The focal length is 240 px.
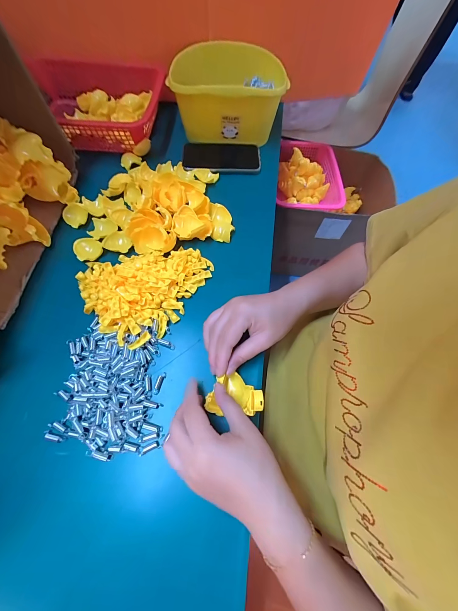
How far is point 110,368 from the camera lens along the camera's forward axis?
29.2 centimetres

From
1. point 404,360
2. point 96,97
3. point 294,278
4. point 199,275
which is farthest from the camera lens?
point 294,278

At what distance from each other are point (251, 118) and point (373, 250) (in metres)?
0.332

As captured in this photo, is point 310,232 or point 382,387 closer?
point 382,387

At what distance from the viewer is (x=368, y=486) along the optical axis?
0.597ft

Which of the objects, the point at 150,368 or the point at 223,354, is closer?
the point at 223,354

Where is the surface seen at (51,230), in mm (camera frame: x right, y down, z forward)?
(-283, -120, 382)

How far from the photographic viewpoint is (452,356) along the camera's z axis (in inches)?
6.59

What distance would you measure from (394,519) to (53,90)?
85.3cm

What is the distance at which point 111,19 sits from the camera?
720 mm

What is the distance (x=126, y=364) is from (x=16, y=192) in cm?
29.2

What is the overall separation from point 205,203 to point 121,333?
24.7 centimetres

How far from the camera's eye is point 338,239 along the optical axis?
0.943m

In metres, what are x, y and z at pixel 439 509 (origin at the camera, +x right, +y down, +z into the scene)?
(0.132, 0.128, 0.150)

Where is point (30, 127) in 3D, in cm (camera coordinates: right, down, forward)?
(-31.7, -28.5, 38.3)

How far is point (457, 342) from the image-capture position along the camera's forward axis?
168mm

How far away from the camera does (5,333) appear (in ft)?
1.045

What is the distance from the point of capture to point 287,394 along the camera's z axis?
29.7cm

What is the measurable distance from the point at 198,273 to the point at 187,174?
21.6 centimetres

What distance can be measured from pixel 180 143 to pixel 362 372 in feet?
2.040

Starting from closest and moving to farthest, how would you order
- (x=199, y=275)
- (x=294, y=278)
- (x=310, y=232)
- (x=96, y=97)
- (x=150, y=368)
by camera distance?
1. (x=150, y=368)
2. (x=199, y=275)
3. (x=96, y=97)
4. (x=310, y=232)
5. (x=294, y=278)

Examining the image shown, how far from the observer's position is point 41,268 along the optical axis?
14.50 inches

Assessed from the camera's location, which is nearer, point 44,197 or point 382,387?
point 382,387
